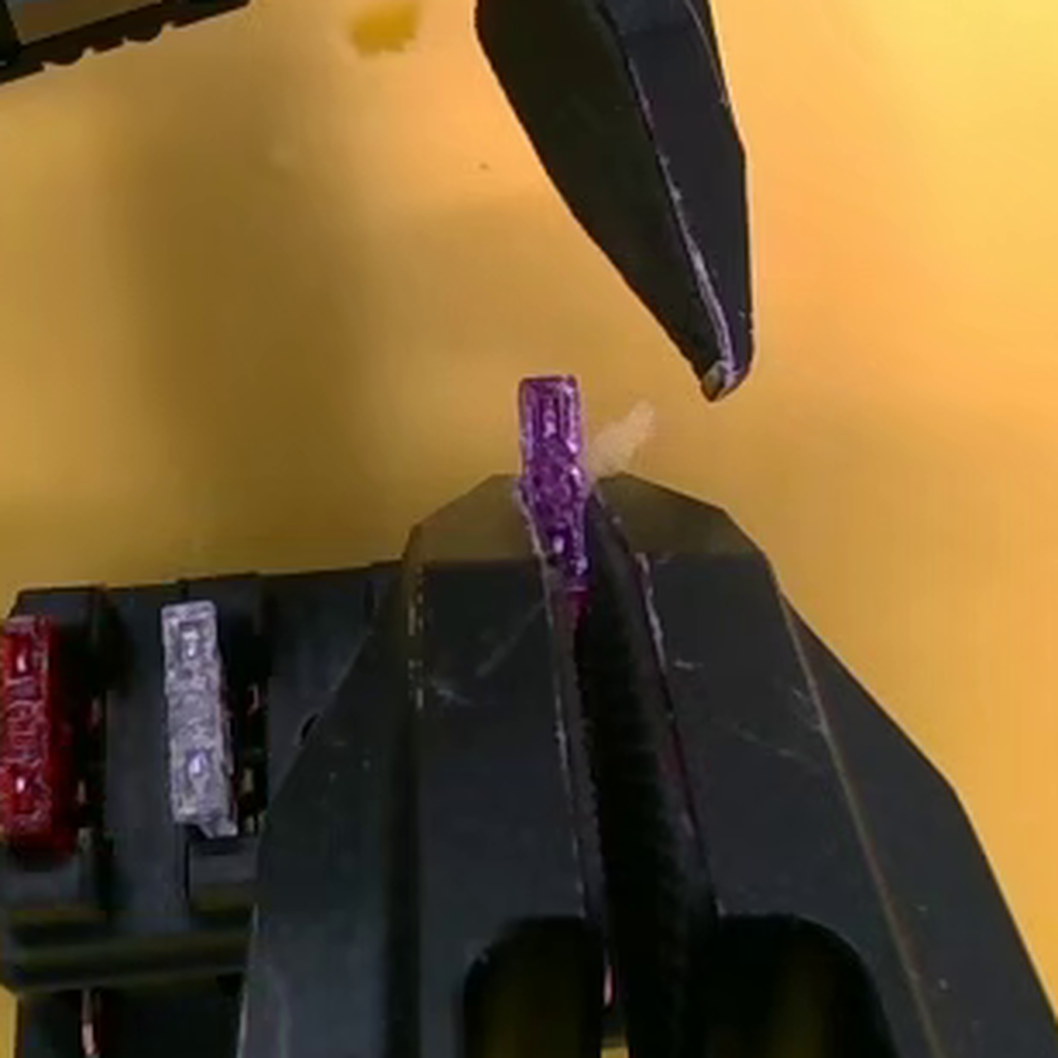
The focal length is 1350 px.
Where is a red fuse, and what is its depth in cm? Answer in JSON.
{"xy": [36, 819], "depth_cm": 12.3}
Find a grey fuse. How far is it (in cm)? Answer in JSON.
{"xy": [204, 791], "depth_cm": 12.7}
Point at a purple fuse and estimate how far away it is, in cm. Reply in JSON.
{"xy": [554, 486], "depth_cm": 9.4}
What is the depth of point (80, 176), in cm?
19.1
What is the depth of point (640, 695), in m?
0.072
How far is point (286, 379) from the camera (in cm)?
17.4
